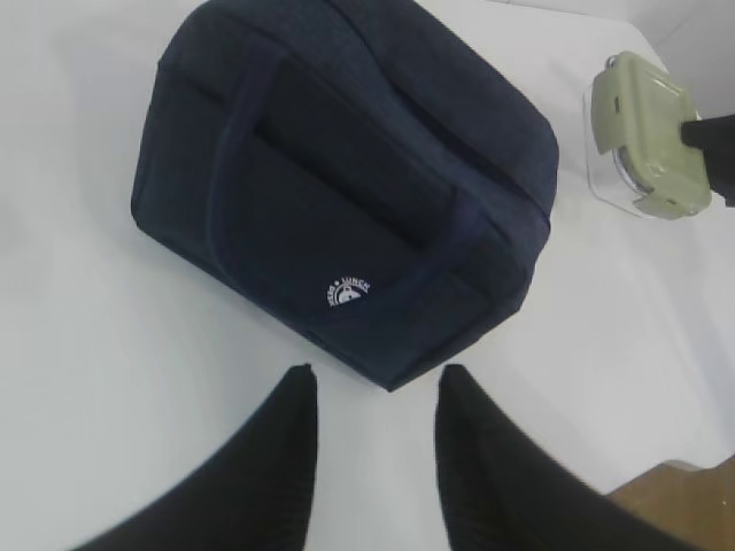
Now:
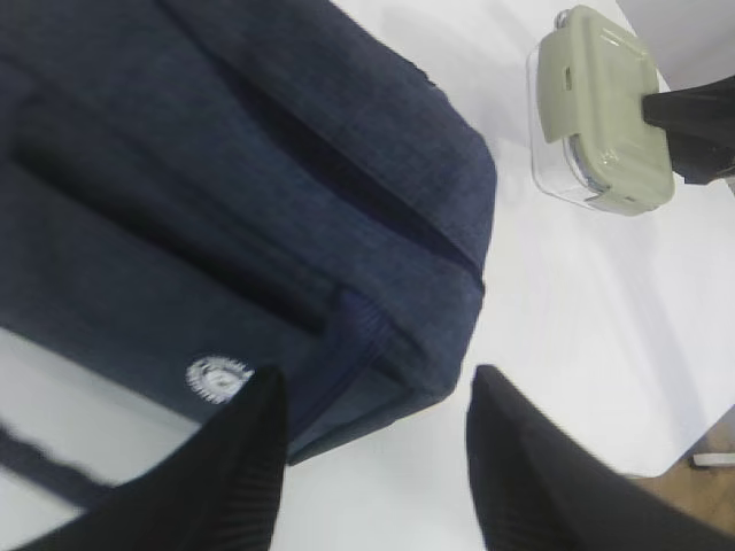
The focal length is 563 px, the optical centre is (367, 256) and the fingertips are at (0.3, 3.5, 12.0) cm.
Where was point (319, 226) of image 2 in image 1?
[438, 159]
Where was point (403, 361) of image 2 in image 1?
[494, 249]
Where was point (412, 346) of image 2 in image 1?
[502, 236]
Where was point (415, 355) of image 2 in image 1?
[503, 242]
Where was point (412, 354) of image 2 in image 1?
[502, 241]
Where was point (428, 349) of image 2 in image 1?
[513, 239]
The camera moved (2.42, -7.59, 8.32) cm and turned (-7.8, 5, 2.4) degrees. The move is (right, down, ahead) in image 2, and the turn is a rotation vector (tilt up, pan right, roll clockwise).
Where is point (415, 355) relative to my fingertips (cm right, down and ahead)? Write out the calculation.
Match in image 1: (503, 242)
Lens distortion: small
With the camera's turn undone = (503, 242) rotated by (7.8, -5, -2.4) degrees = (451, 161)
Disparity in y = 161 - 355 = -194 px
Pixels from centre = 161 - 256 = -95 px
Depth = (focal length * move down - pixels from centre * move ahead) / disparity = (563 * (-7.59) - (-95) * 8.32) / (-194) = (-4273.17 - (-790.4)) / (-194) = -3482.77 / (-194) = 18.0 cm
Right of the camera = (x - centre x) * depth / focal length = (415 - 367) * 18.0 / 563 = 1.5 cm
Down from the camera = (y - centre y) * depth / focal length = (355 - 256) * 18.0 / 563 = 3.2 cm
Offset = (right, down, depth) - fingertips = (1.5, 3.2, 18.0) - (0.3, 3.5, 12.0) = (1.2, -0.3, 6.0) cm
Between the fingers? no
